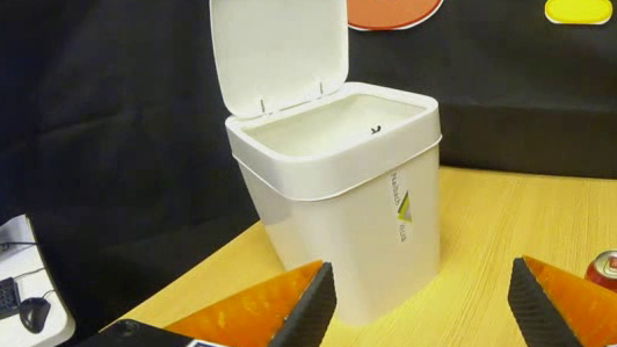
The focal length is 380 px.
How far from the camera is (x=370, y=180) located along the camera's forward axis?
0.340 m

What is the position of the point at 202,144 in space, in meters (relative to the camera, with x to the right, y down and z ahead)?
(-0.269, -0.071, 0.905)

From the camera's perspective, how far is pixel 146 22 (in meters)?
0.728

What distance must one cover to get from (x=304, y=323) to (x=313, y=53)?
0.412 m

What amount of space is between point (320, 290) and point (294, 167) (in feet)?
0.616

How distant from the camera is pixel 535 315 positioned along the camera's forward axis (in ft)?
0.325

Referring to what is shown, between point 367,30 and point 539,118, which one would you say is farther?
point 367,30

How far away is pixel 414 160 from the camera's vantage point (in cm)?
36.2

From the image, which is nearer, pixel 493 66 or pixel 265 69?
pixel 265 69

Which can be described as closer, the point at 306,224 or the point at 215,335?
the point at 215,335

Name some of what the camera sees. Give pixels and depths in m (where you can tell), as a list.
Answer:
- mouse [35, 315]
- white desktop bin [346, 197]: 0.333 m
- red pop can [614, 269]: 0.291 m

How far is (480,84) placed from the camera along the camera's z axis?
0.584m

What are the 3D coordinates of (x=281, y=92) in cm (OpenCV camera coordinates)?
(-3.7, -11.3, 45.7)

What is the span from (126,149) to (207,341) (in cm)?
81.9

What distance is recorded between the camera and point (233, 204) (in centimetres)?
100.0

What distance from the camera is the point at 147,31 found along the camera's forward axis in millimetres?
737

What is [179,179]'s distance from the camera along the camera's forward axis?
2.938ft

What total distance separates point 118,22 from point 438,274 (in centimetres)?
83.3
